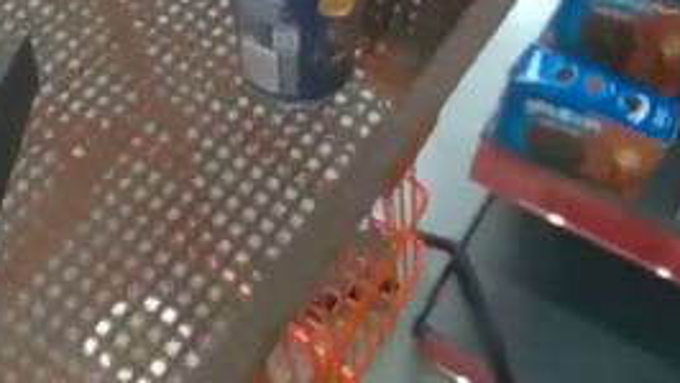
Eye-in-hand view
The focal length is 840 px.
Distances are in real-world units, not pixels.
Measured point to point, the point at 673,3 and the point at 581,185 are 18.3 cm apart.
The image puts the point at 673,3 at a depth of 75.7 cm.
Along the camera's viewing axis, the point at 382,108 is 46.5 cm out.
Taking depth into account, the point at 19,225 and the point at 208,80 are 13.0 cm apart.
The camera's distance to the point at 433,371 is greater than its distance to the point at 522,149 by 43.5 cm.
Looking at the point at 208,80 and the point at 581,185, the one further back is the point at 581,185.
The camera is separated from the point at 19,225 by 43.2 cm.
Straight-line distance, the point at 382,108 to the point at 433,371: 79.8 cm.
